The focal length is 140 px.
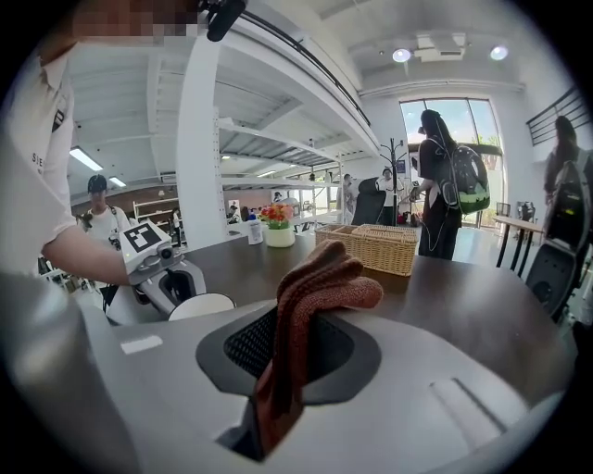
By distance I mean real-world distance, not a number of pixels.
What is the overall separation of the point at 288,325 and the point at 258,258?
1.447 ft

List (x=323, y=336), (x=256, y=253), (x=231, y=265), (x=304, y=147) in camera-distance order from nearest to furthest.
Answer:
(x=323, y=336)
(x=231, y=265)
(x=256, y=253)
(x=304, y=147)

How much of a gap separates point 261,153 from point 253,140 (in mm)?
464

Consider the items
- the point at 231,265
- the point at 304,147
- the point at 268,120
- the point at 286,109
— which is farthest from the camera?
the point at 268,120

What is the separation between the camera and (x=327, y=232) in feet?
1.463

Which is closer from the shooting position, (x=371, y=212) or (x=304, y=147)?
(x=371, y=212)

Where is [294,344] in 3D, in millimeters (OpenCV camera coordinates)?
(0, 80, 84)

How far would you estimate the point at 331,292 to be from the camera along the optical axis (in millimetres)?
83

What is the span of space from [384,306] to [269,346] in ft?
0.795

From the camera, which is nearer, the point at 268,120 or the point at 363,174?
the point at 268,120

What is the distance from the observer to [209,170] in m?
0.809

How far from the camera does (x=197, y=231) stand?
825 mm

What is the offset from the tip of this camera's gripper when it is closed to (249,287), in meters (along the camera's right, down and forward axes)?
(-0.107, 0.085, 0.226)

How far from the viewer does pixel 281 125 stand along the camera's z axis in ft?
8.951

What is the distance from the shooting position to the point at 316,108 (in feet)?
6.012

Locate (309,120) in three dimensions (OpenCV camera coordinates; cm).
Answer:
(32.1, -253.4, 264.8)

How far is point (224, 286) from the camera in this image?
1.104 feet

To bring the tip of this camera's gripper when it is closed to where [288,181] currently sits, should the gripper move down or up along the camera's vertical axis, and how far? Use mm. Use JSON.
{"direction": "up", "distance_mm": 600}

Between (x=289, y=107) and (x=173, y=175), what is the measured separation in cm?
491.3

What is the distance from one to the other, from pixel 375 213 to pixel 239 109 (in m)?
2.945

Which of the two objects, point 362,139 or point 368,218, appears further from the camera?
point 362,139

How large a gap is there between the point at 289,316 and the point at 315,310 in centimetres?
1.9

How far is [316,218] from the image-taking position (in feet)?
6.629

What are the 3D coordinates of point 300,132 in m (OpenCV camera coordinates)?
(0.154, -2.621, 3.193)

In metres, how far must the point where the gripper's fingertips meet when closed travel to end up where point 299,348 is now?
0.039

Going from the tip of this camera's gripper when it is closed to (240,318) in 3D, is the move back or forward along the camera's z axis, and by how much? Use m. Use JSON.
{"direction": "back", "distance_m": 0.035}

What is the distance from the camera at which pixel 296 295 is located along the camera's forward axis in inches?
3.40
